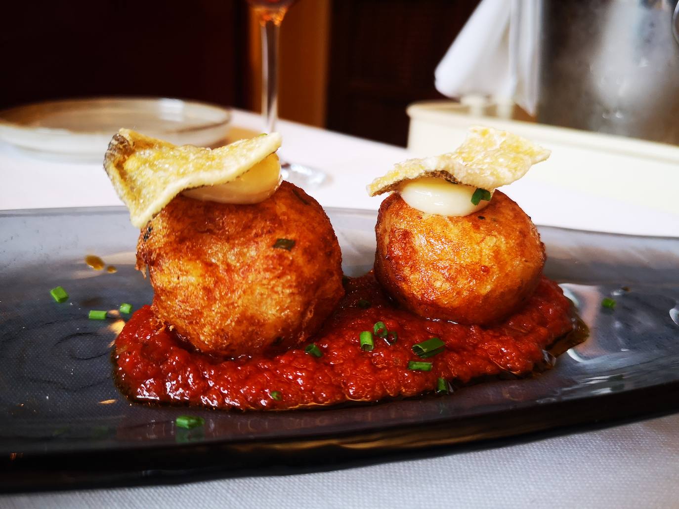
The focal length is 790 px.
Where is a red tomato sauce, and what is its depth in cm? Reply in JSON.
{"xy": [341, 355], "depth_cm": 20.5}
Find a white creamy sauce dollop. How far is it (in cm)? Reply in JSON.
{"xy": [243, 185], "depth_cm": 20.0}
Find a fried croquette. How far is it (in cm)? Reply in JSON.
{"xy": [242, 271], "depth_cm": 20.0}
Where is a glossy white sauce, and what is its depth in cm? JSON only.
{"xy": [440, 197], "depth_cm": 21.7}
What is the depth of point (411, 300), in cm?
22.0
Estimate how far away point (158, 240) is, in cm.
20.6
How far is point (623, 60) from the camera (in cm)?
32.1
